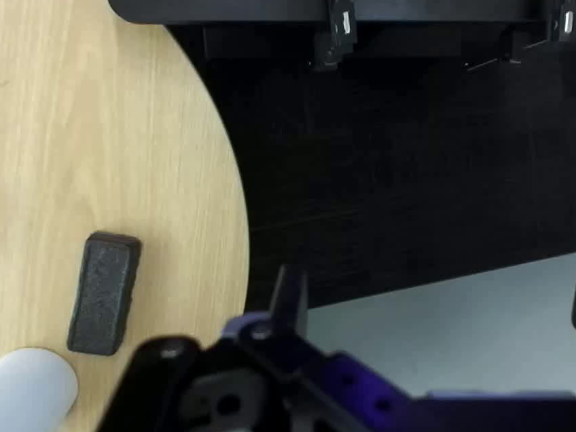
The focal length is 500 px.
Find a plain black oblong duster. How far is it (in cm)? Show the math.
Pixel: (104, 294)
Opposite edges: (93, 354), (115, 234)
Apparent size = √((115 - 93)² + (354 - 234)²) = 122 px
True size ≈ 13.0 cm
Distance from the camera = focal length · true size / apparent size = 500 · 13.0 / 122 = 53.3 cm
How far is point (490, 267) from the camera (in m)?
1.48
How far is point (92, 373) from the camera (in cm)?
55.8
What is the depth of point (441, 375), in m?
0.92
